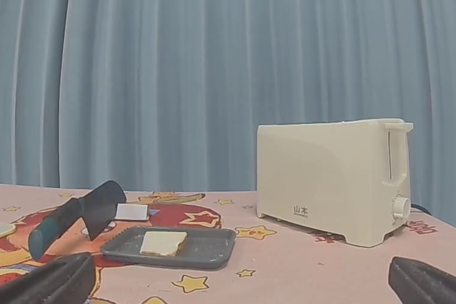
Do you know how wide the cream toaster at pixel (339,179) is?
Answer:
Approx. 5.8 inches
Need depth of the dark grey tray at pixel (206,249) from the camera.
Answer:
Approx. 14.5 inches
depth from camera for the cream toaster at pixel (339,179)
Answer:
Approx. 15.6 inches
